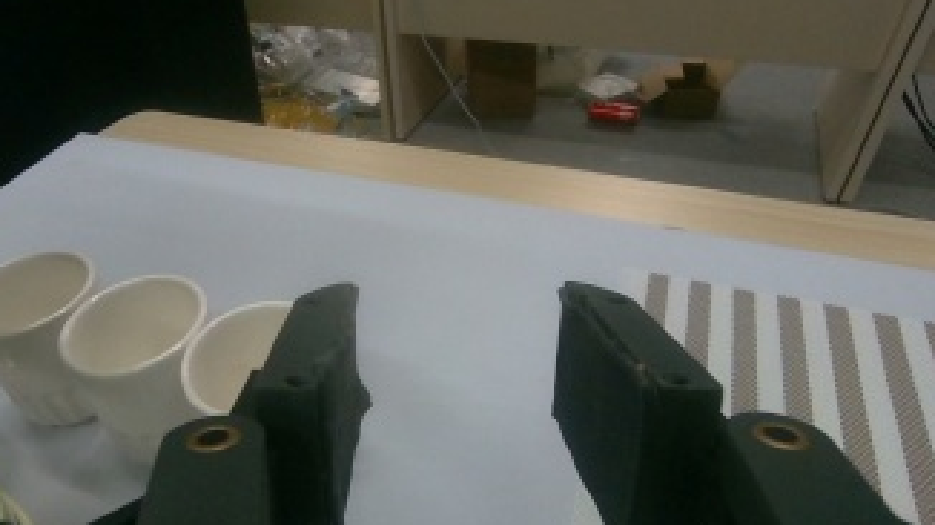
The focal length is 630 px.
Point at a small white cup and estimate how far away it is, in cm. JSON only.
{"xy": [15, 308], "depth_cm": 31.0}
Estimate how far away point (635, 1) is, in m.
1.43
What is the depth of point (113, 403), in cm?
25.7
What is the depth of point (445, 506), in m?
0.27
